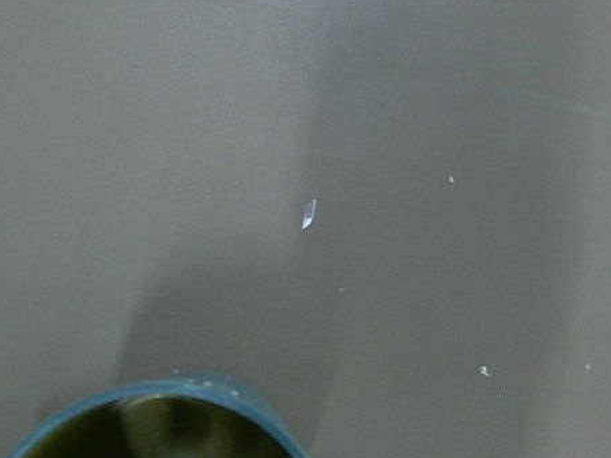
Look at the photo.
Question: Give me the depth of pixel (230, 86). Report lengths in cm. Round it.
Answer: 26

Question: Estimate how far from the lens pixel (581, 129) is. Report lengths in cm. Round it.
Answer: 27

Question: Estimate depth: pixel (151, 135). Report lengths in cm. Round it.
Answer: 25

Question: How far is pixel (376, 91) from where the picture was taken, in cm? Round it.
Answer: 27

Question: Find the depth of pixel (42, 284). Report lengths in cm. Round it.
Answer: 24

